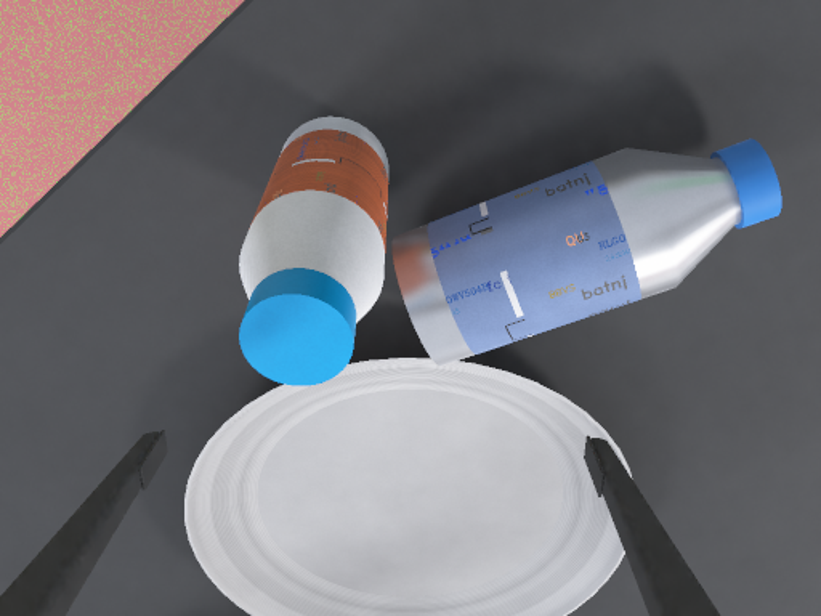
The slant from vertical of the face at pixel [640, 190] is 37°.
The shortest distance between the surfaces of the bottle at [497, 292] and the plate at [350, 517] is 0.006 meters.
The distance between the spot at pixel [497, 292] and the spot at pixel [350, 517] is 0.196 meters.
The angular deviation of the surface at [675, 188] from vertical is 36°.
